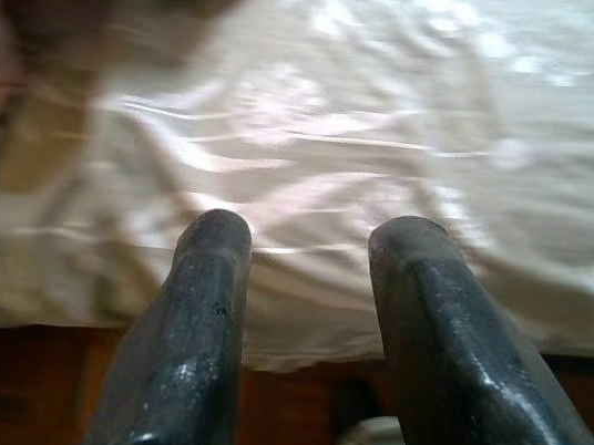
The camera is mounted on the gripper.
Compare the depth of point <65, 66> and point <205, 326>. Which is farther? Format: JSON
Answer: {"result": "point <65, 66>"}
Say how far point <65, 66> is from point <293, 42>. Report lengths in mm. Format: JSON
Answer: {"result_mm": 155}
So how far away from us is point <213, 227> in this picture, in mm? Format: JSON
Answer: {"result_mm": 90}
